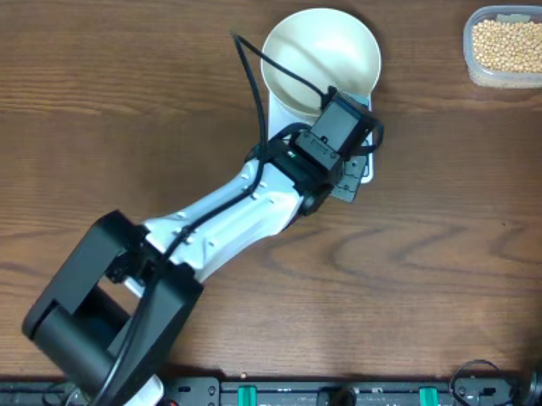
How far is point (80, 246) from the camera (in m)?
0.458
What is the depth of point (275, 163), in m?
0.615
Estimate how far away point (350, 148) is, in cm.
69.0
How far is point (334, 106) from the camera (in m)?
0.665
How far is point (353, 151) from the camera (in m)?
0.696
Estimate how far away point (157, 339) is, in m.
0.437
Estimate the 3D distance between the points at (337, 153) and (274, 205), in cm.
12.5
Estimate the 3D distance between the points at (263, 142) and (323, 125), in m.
0.067
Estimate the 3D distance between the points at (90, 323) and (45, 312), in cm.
3.5
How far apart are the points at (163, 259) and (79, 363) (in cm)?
9.3
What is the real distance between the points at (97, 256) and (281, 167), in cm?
21.4
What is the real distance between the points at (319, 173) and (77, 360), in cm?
28.6
